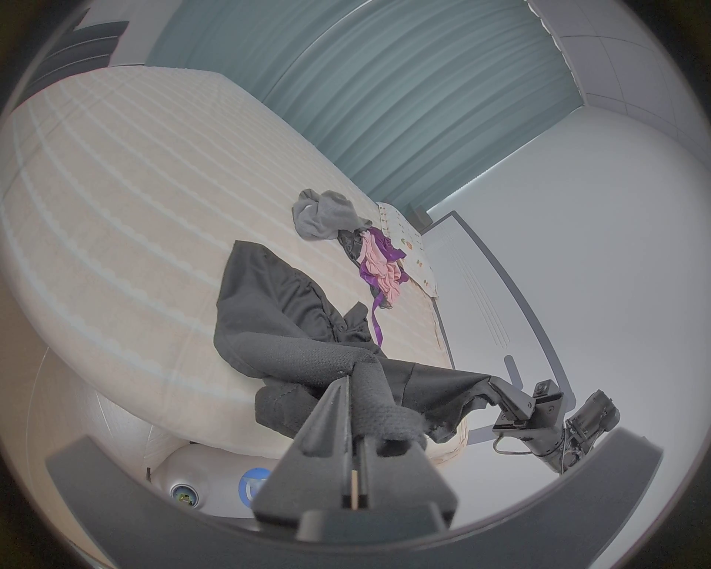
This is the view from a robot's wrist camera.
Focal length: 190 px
Query: Out of pixel [394, 216] and pixel [430, 187], which one is the farther away?
Result: Pixel [430, 187]
Query: What distance separates pixel [464, 180] from the camera?
Result: 1.490 meters
Query: Can you measure pixel [464, 180] to pixel [230, 175]?
Result: 1.853 meters
Query: Does pixel [422, 290] fall at a range of less than 0.5 meters from the camera?
Result: No
Query: Depth estimate for pixel [227, 213], please.
Result: 0.342 meters
Query: please estimate depth for pixel [454, 270]
Result: 1.096 meters
